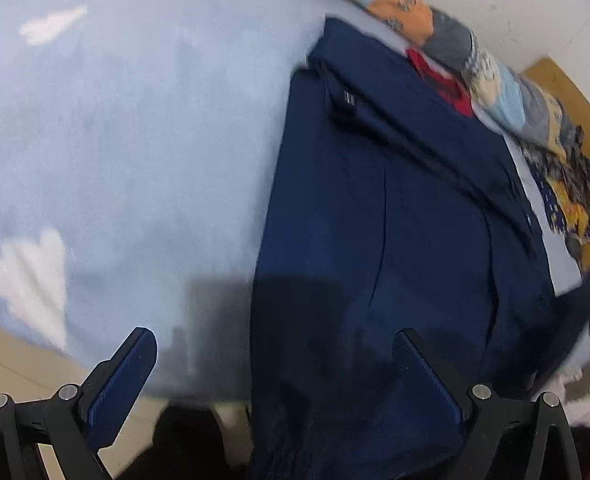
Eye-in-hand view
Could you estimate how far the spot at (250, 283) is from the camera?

Approximately 15.1 centimeters.

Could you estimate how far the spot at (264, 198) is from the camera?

Approximately 17.3 centimeters.

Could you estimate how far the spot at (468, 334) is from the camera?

Approximately 21.3 centimeters.

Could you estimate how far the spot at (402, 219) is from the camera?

Approximately 21.7 centimeters.

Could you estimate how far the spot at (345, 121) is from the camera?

Approximately 22.8 centimeters.

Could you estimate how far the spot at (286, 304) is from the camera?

Approximately 14.9 centimeters.

